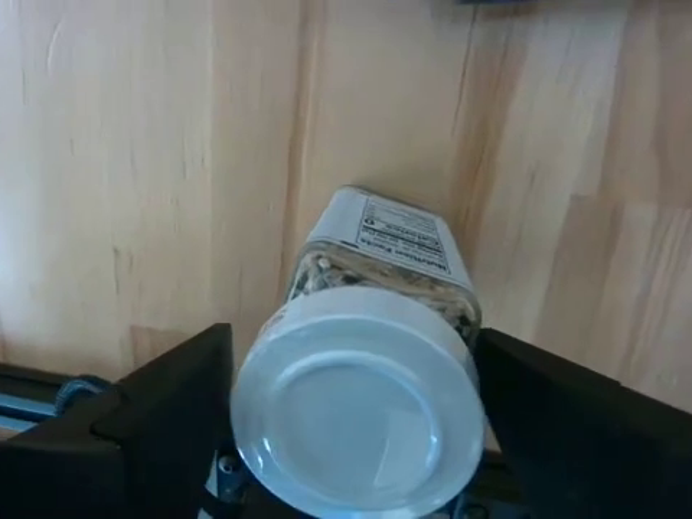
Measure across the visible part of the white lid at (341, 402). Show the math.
Real size ≈ 4.2 cm
Edge pixels: (232, 402), (479, 402)
Size in pixels = 479 - 232 = 247 px
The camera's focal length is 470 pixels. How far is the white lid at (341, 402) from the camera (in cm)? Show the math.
Distance = focal length × real size / size in pixels = 470 × 4.2 / 247 = 8.0 cm
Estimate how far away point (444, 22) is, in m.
0.133
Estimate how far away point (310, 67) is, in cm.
14.2
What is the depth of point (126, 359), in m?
0.183
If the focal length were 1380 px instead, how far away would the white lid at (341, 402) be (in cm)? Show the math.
Distance = focal length × real size / size in pixels = 1380 × 4.2 / 247 = 23.5 cm
